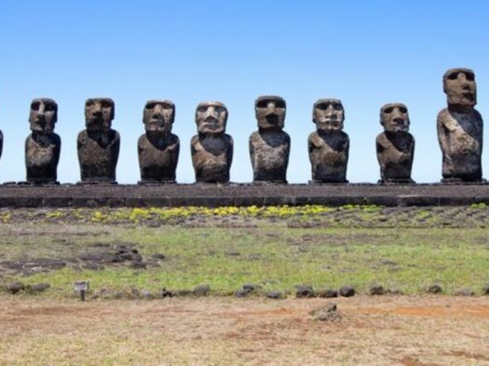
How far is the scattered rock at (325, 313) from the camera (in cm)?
750.4
